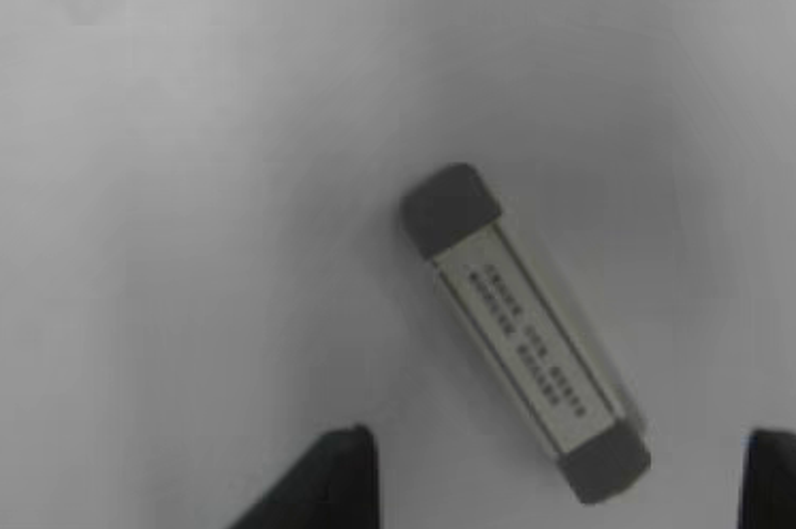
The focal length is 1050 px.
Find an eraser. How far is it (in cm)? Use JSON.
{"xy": [500, 284], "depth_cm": 18.2}
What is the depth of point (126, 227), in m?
0.18
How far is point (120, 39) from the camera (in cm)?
16.8
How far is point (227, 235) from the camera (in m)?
0.18
